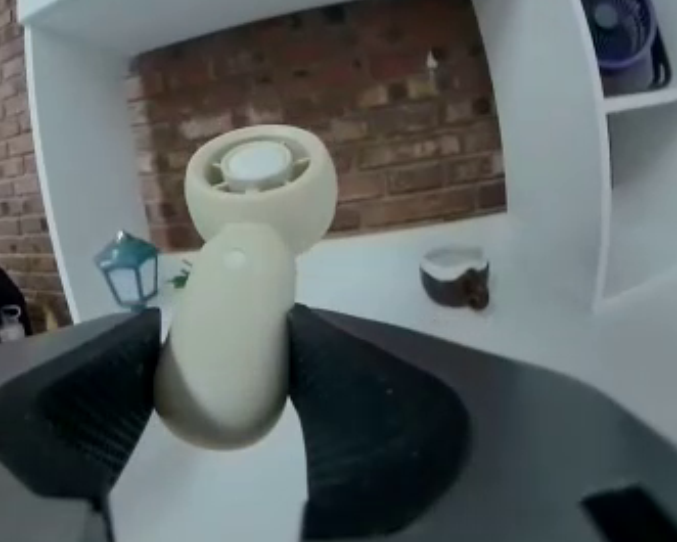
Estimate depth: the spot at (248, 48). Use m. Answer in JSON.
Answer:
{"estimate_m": 0.503}
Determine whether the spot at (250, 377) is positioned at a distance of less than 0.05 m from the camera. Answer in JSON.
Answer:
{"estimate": false}
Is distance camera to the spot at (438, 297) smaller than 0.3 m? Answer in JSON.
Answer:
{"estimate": false}
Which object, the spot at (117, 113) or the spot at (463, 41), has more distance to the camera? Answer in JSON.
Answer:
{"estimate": "spot at (463, 41)"}
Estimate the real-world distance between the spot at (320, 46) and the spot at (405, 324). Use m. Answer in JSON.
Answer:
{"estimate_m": 0.527}
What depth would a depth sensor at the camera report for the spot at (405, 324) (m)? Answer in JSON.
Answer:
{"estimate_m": 0.479}
